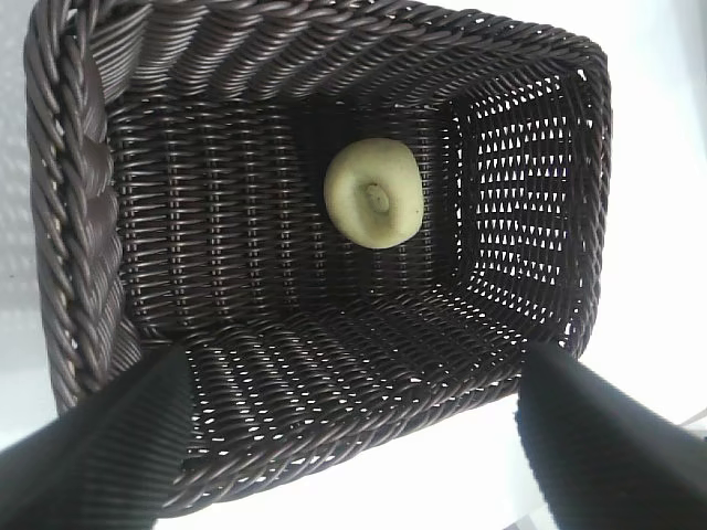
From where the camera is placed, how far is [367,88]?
0.997 feet

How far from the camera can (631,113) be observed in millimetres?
539

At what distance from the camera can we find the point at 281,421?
23.9cm

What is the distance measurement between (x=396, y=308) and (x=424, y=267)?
43mm

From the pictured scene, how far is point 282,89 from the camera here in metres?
0.286

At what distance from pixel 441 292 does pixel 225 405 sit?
174mm

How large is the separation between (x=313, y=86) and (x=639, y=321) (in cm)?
46.1

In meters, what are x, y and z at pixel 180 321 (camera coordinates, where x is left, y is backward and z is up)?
(0.092, -0.293, -0.037)

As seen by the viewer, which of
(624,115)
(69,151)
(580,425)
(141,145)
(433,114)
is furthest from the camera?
(624,115)

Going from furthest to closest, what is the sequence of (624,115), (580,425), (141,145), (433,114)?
(624,115), (433,114), (141,145), (580,425)

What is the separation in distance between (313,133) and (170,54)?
0.362 feet

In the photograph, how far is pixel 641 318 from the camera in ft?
1.945

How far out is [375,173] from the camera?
12.10 inches

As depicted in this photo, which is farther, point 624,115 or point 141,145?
point 624,115

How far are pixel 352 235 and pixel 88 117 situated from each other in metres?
0.165

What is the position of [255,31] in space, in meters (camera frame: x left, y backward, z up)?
(0.039, -0.211, 0.081)

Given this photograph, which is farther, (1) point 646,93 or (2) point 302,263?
(1) point 646,93

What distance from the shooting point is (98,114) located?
20.6 cm

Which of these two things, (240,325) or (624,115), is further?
(624,115)

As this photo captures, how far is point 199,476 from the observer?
0.671 ft

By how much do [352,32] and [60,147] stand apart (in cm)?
11.3

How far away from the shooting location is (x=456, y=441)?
0.455 metres

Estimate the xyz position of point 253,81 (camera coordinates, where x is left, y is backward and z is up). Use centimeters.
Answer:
(5.0, -26.8, 7.9)
